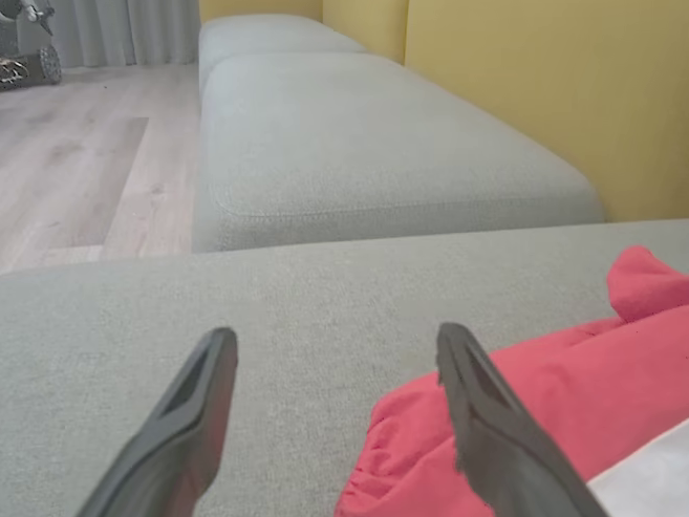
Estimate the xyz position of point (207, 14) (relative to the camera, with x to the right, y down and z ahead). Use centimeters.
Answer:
(-70.7, -125.6, 270.0)

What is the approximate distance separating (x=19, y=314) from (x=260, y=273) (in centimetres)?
18.7

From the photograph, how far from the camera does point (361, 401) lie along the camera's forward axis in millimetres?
289

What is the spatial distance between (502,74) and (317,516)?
1.014 metres

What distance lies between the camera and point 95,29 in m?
3.289

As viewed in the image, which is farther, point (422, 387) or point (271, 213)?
point (271, 213)

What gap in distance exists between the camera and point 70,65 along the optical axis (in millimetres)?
3337

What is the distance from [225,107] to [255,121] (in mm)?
171

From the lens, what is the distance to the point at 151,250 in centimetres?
122.3

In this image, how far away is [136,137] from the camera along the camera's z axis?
2.019 m

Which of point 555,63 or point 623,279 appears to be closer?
point 623,279

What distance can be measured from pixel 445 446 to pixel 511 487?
147mm

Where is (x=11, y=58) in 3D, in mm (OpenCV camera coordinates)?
(-1790, -1078, 2747)

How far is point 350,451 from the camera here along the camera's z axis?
0.259 meters

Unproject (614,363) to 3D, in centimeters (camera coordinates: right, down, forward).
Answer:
(11.9, 4.6, 22.4)

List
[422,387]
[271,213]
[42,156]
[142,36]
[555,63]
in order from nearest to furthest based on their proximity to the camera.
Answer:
[422,387], [271,213], [555,63], [42,156], [142,36]

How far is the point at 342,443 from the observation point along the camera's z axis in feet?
0.861

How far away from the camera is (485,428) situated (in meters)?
0.079

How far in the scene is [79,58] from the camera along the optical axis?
333.2cm

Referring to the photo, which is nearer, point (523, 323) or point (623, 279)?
point (623, 279)

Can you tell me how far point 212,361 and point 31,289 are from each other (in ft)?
1.306

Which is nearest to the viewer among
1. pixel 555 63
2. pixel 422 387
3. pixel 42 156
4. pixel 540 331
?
pixel 422 387

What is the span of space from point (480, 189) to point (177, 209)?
99.5 centimetres
